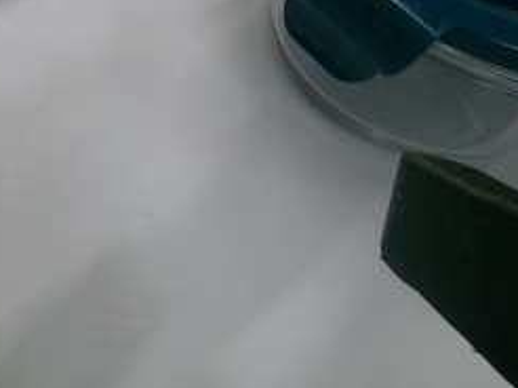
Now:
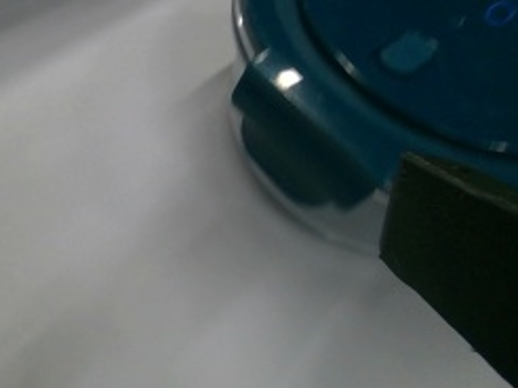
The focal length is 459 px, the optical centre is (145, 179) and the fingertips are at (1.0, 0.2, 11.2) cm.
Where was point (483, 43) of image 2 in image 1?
out of view
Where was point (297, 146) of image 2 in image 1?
[346, 13]
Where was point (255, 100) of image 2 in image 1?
out of view
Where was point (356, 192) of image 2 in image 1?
[408, 53]
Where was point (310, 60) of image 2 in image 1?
out of view
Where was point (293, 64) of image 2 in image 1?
out of view
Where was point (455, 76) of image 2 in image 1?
out of view
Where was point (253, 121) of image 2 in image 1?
out of view
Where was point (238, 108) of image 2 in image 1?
out of view
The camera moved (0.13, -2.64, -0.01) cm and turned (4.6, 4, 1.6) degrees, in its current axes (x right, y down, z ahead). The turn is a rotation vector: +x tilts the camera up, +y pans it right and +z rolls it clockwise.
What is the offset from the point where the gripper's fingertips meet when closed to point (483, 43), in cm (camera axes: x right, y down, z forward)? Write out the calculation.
Match in image 1: out of view, so can't triangulate
Depth by eye: about 14.9 cm
Right of the camera: about 11.1 cm
Down from the camera: about -4.5 cm
Offset = (right, down, depth) - fingertips = (11.1, -4.5, 14.9) - (1.0, 0.2, 11.2) = (10.1, -4.7, 3.7) cm
Between the fingers? no
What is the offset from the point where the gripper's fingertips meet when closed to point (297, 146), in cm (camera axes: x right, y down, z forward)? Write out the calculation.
Match in image 1: (346, 13)
Lens distortion: small
With the camera's turn undone = (346, 13) rotated by (-4.6, -4, -1.6) degrees = (300, 53)
Shift in y = 53 - 146 = -93 px
Pixels from centre = 53 - 179 = -126 px
Depth = (focal length * move down - pixels from centre * move ahead) / shift = (459 * (-2.64) - (-126) * (-0.01)) / (-93) = (-1211.76 - 1.26) / (-93) = -1213.02 / (-93) = 13.0 cm
Right of the camera = (x - centre x) * depth / focal length = (297 - 145) * 13.0 / 459 = 4.3 cm
Down from the camera = (y - centre y) * depth / focal length = (146 - 179) * 13.0 / 459 = -0.9 cm
Offset = (right, down, depth) - fingertips = (4.3, -0.9, 13.0) - (1.0, 0.2, 11.2) = (3.3, -1.1, 1.8) cm
Between the fingers? no
